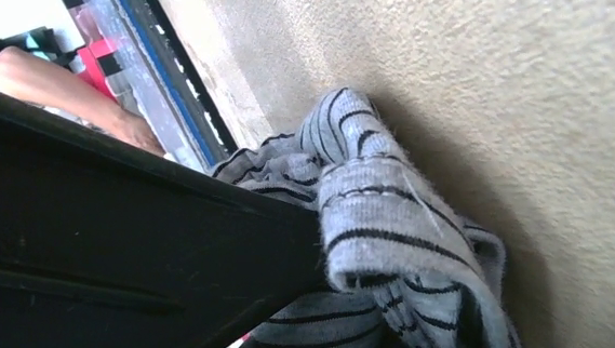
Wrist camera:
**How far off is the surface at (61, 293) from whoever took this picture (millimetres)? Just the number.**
73

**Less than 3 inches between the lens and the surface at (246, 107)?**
no

